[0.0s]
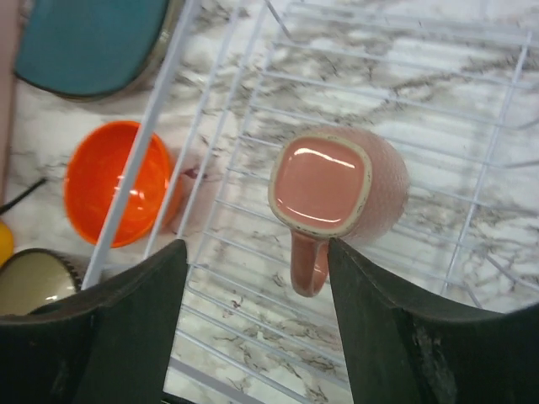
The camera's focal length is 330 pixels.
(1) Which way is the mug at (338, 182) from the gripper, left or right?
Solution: right
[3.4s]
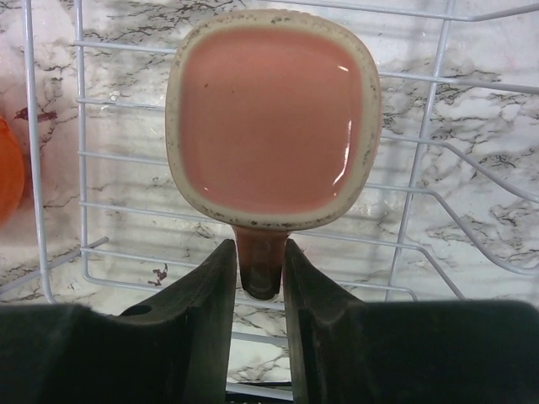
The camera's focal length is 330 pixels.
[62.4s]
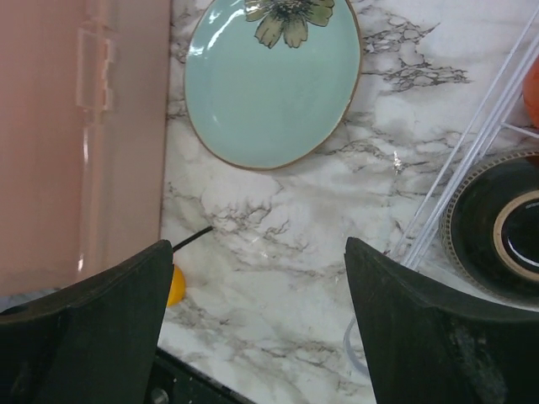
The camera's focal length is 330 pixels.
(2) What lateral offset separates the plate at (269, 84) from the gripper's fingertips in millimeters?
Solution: right: 6 millimetres
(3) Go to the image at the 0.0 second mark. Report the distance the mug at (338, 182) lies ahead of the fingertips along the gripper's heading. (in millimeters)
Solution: 22 millimetres
